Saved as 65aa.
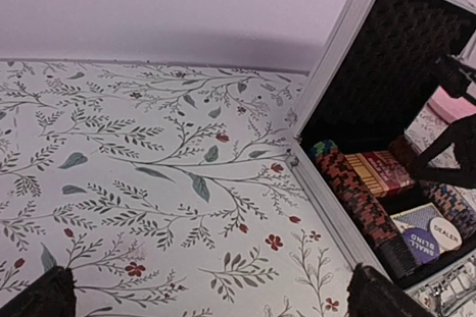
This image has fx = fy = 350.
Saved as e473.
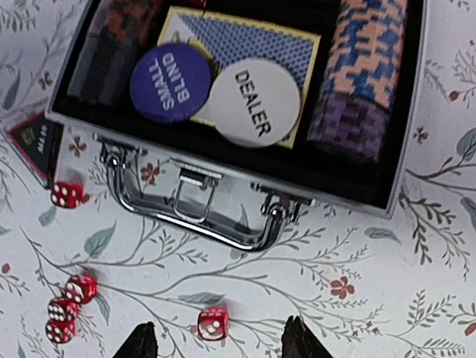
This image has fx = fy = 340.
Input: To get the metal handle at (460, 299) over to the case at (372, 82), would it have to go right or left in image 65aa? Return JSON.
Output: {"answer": "left"}
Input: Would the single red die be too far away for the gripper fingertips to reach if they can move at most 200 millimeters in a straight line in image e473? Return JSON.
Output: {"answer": false}
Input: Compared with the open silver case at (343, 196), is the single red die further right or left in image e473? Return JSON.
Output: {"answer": "left"}
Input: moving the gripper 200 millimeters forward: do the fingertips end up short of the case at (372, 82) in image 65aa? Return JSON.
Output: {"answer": true}
